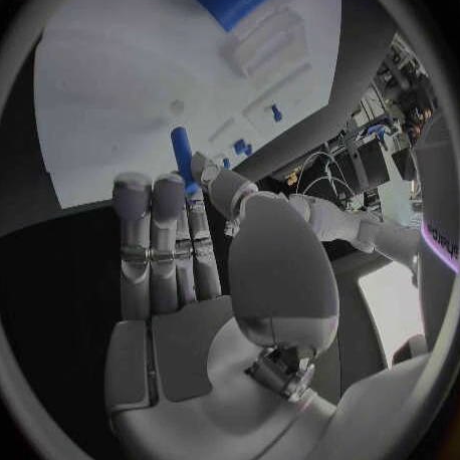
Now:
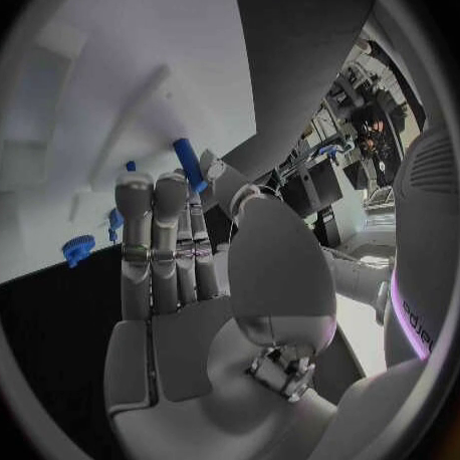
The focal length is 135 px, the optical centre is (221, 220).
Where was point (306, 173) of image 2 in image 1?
[356, 151]
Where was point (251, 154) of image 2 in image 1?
[319, 121]
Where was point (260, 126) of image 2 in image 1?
[330, 101]
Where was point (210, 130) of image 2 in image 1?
[308, 99]
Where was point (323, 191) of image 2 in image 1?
[371, 171]
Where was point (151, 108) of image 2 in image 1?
[295, 81]
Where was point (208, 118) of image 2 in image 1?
[310, 92]
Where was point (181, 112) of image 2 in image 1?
[303, 86]
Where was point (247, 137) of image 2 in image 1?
[321, 107]
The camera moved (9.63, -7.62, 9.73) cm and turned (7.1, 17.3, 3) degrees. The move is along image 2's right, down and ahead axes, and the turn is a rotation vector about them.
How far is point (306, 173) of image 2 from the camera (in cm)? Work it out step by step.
Match in image 1: (356, 151)
Lens distortion: too large to triangulate
Estimated depth ≈ 92.2 cm
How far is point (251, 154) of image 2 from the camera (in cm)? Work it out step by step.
Match in image 1: (319, 121)
Lens distortion: too large to triangulate
Estimated depth ≈ 26.7 cm
